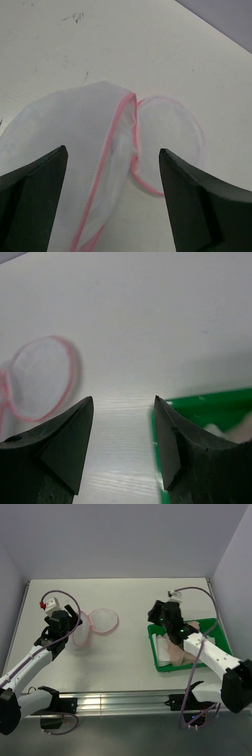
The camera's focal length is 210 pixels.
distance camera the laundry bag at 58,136 283mm
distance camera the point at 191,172 98mm
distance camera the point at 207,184 84mm
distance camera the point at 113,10 381mm
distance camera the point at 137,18 400mm
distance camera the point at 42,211 104mm
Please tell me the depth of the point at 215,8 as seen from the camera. 443mm
